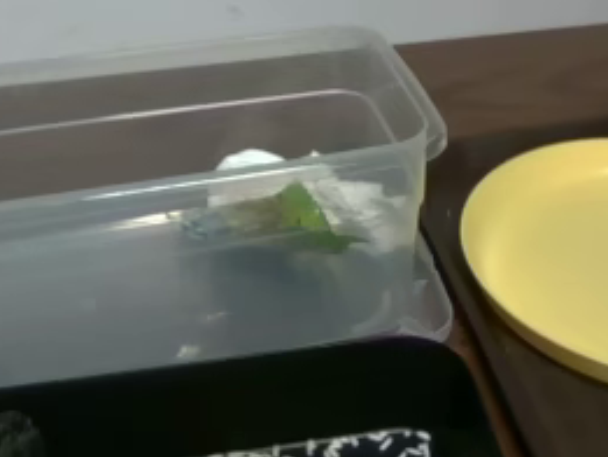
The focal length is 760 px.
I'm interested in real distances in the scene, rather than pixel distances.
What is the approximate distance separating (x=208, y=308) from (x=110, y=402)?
0.05m

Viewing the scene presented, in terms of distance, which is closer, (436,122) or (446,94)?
(436,122)

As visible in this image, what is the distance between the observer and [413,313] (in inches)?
13.33

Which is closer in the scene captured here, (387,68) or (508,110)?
(387,68)

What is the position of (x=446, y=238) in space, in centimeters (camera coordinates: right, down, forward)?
(7.3, 0.5, 38.3)

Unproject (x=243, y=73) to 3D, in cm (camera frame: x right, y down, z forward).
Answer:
(-2.9, -7.7, 37.5)

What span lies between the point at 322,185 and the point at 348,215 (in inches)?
0.79

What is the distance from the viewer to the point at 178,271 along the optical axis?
0.29 metres

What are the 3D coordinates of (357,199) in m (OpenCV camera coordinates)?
(0.021, -0.011, 0.288)

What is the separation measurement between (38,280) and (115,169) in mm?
121

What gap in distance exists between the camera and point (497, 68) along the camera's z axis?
55.5cm

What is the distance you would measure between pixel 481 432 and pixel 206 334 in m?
0.12

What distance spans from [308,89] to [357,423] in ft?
0.56

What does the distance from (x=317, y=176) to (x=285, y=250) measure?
35 mm

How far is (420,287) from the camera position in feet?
1.14

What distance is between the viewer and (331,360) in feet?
0.92

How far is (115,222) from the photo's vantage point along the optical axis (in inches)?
10.73

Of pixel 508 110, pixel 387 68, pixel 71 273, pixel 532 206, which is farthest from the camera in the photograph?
pixel 508 110

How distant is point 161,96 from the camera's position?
377 mm

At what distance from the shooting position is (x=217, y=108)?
0.38m

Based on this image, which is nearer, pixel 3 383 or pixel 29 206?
pixel 29 206

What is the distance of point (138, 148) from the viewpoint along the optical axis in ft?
1.27

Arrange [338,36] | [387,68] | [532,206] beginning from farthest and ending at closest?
[532,206], [338,36], [387,68]
